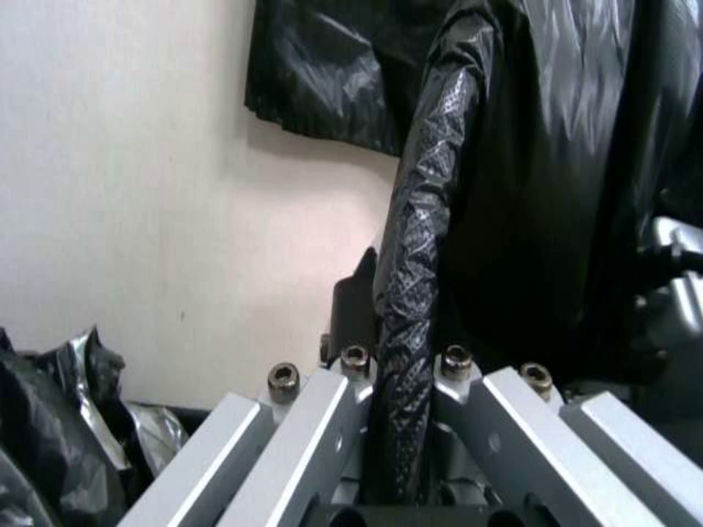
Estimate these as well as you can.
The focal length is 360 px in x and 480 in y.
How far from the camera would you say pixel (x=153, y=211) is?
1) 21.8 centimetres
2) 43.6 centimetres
2
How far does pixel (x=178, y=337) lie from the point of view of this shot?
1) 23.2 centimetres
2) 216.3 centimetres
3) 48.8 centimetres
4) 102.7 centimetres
3
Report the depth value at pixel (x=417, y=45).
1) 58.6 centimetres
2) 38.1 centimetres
2
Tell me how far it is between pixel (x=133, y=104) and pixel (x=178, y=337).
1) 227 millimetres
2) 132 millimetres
1
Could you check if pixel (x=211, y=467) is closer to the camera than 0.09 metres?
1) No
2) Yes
2
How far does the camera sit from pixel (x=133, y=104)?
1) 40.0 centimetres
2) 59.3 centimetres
1
